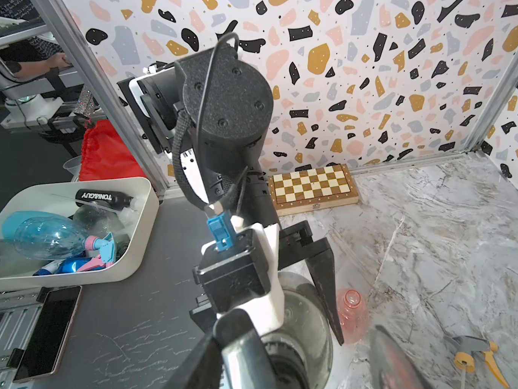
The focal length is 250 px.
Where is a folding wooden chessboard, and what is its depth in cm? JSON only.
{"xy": [322, 188], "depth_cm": 71.4}
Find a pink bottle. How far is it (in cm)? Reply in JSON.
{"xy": [350, 301], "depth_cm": 42.7}
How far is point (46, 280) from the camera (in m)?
0.549
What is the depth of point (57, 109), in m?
1.001
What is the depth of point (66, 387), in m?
0.473
